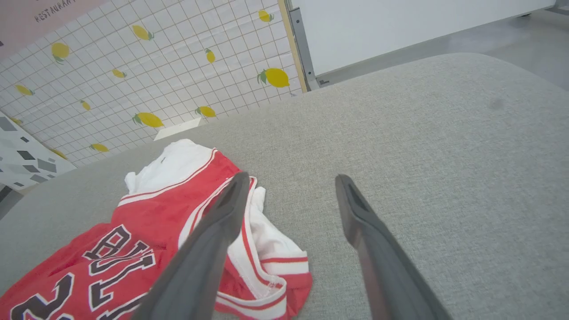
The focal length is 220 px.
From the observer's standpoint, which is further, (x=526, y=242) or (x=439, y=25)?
(x=439, y=25)

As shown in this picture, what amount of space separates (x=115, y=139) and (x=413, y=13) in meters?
1.43

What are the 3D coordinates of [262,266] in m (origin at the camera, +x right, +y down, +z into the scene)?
(-0.018, 0.084, 0.170)

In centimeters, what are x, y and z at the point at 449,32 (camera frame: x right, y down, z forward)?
(72.1, -55.9, 94.8)

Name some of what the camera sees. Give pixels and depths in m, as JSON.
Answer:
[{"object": "garment", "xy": [146, 231], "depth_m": 0.227}]

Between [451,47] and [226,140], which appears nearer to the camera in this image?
[226,140]

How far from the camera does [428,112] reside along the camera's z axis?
0.28m

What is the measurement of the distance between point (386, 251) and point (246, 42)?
2.768 feet

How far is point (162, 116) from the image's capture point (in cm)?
94.5

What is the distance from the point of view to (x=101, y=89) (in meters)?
0.84

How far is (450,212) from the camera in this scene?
0.611 ft

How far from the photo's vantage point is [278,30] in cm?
75.1

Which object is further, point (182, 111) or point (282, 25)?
point (182, 111)

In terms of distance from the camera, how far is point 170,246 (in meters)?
0.21

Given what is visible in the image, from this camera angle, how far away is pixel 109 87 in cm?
84.1

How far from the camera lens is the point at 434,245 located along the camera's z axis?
17.3 centimetres

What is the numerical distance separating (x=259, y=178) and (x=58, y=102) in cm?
111.6

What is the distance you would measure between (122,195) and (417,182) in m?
0.40
